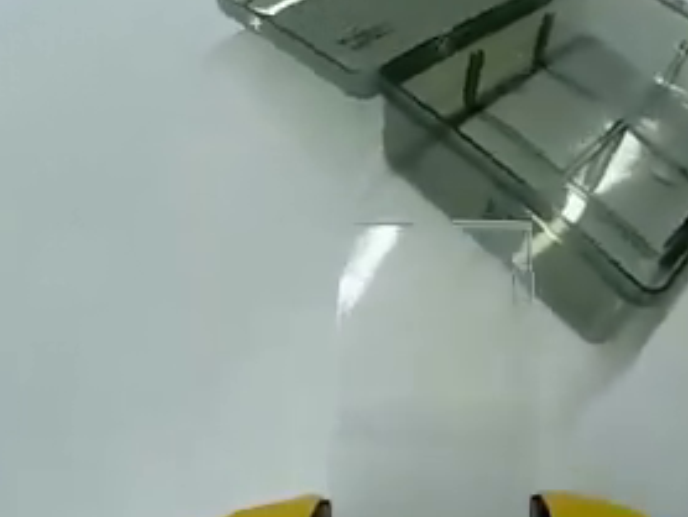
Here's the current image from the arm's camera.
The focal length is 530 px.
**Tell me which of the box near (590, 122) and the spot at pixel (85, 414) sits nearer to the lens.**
spot at pixel (85, 414)

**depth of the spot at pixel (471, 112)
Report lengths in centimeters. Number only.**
21.6

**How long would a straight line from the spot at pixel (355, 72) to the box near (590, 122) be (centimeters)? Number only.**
11.4

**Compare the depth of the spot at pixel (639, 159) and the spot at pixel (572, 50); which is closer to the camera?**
spot at pixel (639, 159)

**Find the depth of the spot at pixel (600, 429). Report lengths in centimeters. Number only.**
15.1

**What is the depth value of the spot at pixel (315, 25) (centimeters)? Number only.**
21.3

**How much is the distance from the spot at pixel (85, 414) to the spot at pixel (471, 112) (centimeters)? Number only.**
19.6

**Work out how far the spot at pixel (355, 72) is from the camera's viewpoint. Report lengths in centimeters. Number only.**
17.7

